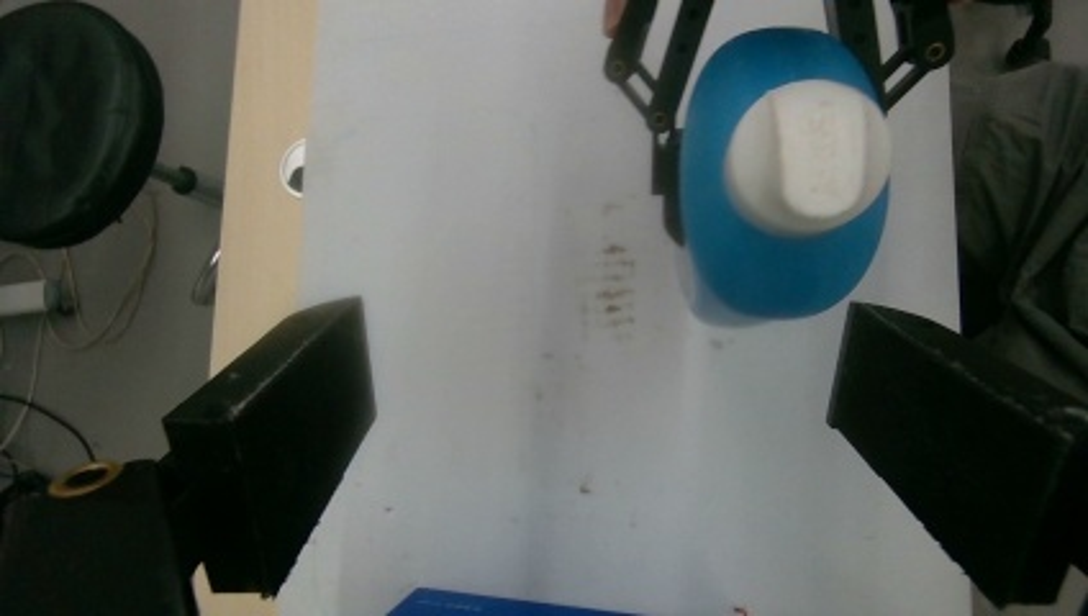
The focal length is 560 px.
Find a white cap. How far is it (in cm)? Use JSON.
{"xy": [807, 160], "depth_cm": 11.0}
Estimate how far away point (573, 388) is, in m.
0.419
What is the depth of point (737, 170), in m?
0.122
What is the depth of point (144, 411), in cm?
121.3
